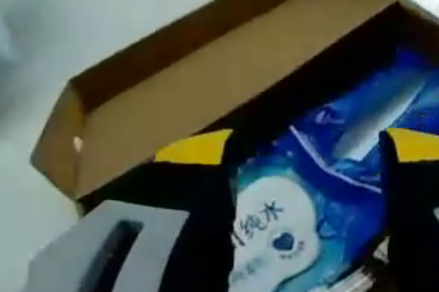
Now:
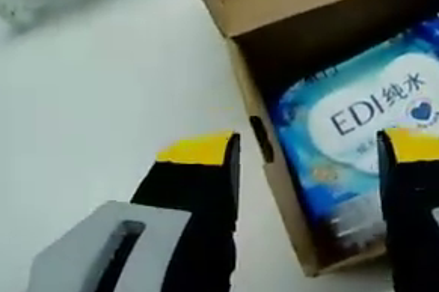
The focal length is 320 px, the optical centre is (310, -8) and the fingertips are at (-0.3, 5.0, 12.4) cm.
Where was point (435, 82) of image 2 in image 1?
[295, 207]
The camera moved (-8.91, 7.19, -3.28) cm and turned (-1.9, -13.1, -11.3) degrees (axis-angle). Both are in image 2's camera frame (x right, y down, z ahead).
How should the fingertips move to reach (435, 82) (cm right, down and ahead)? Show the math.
In image 1: (295, 207)
Lens distortion: too large to triangulate
Depth by eye ≈ 21.8 cm
Right of the camera ≈ 9.2 cm
Down from the camera ≈ 6.6 cm
From the fingertips = (right, down, depth) − fingertips = (9.2, 6.6, 21.8) − (-0.3, 5.0, 12.4) = (9.5, 1.6, 9.4) cm
Between the fingers? no
